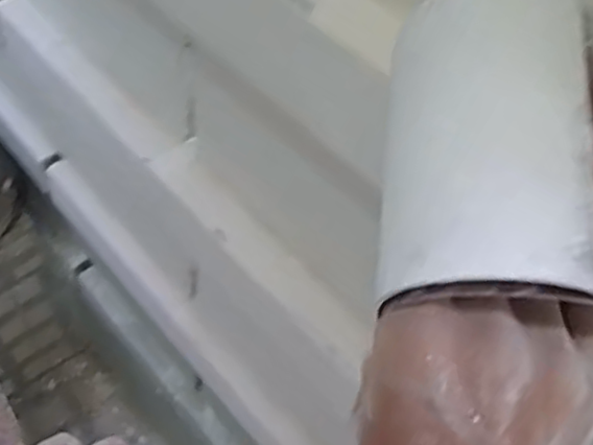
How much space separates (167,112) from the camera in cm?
69.8

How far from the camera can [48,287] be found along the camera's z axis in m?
1.451

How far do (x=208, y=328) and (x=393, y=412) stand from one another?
718 mm

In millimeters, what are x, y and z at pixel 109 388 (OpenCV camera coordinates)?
(-441, 388, 1638)

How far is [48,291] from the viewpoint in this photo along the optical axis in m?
1.460

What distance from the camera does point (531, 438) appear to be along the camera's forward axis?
0.721 feet

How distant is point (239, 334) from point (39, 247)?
63.7 centimetres

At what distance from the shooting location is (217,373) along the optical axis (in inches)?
36.49

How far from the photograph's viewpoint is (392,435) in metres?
0.228

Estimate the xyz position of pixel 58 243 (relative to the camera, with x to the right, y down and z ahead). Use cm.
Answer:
(-43.0, 3.8, 126.6)

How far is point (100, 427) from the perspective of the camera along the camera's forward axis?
5.254 ft

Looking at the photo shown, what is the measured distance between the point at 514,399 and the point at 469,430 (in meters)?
0.016

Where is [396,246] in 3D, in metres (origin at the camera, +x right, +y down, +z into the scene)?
(0.028, 0.007, 0.217)

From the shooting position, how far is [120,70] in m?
0.716

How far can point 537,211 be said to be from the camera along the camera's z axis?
0.664ft
